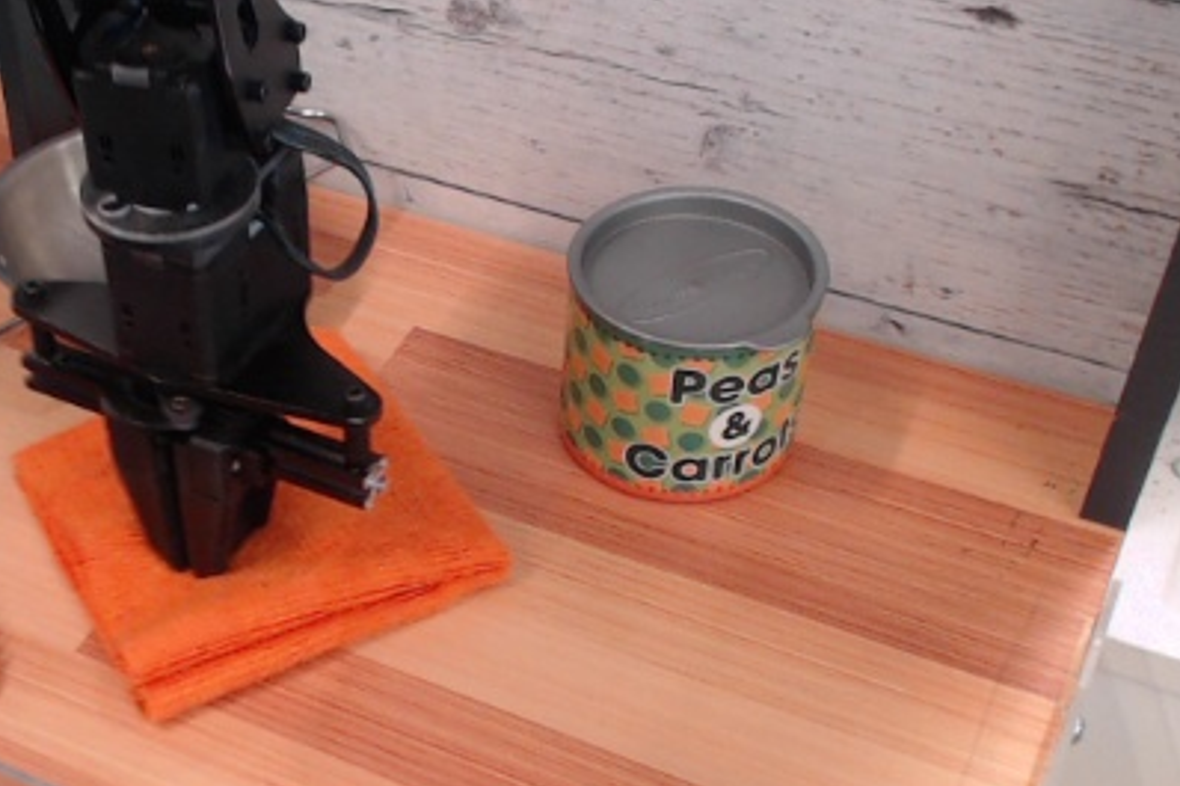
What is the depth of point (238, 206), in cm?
39.3
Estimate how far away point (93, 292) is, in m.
0.45
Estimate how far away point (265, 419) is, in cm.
42.8
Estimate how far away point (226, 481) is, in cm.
43.4
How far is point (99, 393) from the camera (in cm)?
44.3
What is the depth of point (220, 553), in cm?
45.6
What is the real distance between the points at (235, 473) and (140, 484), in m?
0.04
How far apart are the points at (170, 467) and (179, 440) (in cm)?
0.7
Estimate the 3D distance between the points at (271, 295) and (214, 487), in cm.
4.9
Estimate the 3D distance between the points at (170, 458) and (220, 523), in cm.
2.6
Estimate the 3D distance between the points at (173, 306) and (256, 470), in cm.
4.7
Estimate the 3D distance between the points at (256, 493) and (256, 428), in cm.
1.7
